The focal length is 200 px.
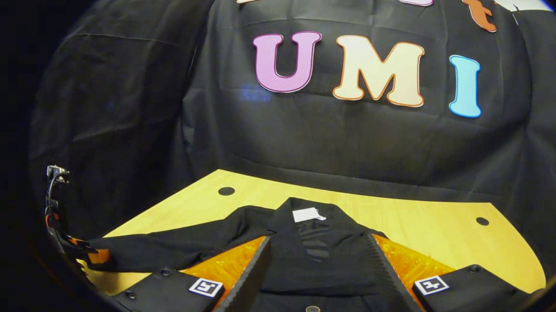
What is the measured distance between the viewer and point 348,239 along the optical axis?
1.203 feet

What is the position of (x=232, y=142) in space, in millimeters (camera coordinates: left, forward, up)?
(224, 963, 76)

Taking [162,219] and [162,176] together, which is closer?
[162,219]

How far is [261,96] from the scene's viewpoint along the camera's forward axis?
840mm

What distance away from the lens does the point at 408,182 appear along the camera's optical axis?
2.293 ft

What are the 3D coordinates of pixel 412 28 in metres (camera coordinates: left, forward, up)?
(-0.504, 0.522, 0.618)

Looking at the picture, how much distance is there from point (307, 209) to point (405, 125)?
521 millimetres

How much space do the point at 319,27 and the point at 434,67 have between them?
1.651ft

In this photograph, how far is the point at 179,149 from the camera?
38.51 inches

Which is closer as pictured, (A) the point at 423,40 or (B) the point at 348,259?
(B) the point at 348,259

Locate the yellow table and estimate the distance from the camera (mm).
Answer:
(417, 225), 388 mm

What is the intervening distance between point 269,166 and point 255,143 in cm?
13.5

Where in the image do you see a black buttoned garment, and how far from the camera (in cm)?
(320, 256), 32.3 cm

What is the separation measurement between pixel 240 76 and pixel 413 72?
73.3 centimetres

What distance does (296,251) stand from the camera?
33.3 cm

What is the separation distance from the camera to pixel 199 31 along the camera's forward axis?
805mm

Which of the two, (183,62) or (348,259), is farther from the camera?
(183,62)

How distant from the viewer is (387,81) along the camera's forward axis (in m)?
0.626

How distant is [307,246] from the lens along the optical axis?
357mm
